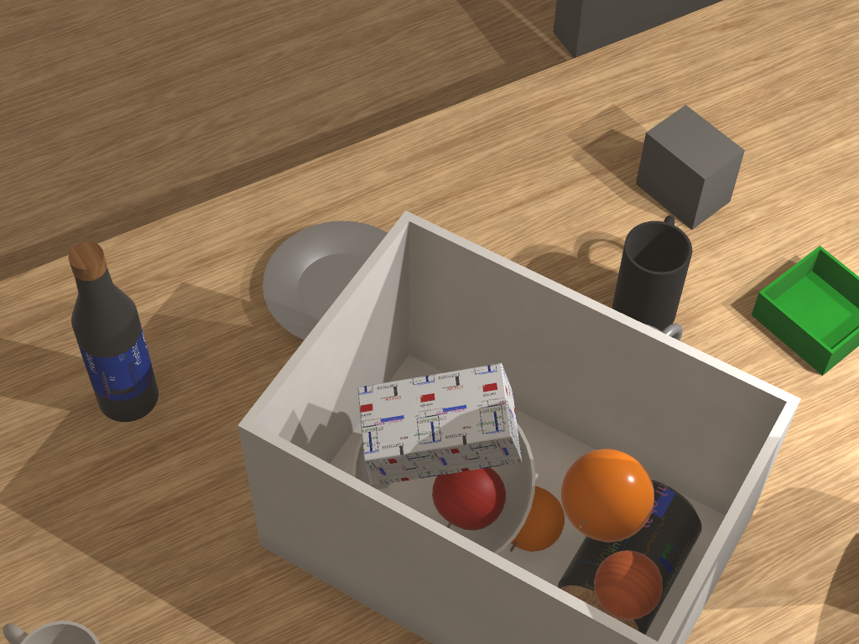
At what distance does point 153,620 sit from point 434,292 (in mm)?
393

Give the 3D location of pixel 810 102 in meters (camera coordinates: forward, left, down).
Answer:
(1.690, -0.439, -0.253)

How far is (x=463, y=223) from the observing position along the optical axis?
5.198ft

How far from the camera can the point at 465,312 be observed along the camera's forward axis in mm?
1367

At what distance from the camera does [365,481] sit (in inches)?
51.09

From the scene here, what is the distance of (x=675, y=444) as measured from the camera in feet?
4.400

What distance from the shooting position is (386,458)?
3.983 ft

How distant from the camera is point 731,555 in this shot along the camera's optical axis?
1.356m

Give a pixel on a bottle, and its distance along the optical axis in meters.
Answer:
(111, 339), 1.324 meters

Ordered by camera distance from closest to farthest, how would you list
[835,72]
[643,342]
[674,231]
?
[643,342] < [674,231] < [835,72]

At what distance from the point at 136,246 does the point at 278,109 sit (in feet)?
3.677

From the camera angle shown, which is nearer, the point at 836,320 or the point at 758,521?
the point at 758,521

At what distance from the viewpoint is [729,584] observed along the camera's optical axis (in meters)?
1.349

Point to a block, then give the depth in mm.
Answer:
[689,166], 1523 mm

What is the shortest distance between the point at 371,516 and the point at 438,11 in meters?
1.776

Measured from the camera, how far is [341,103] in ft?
8.693

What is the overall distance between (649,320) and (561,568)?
281mm

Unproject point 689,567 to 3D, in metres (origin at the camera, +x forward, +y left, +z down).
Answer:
(1.355, -0.240, 0.226)

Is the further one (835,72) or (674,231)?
(835,72)
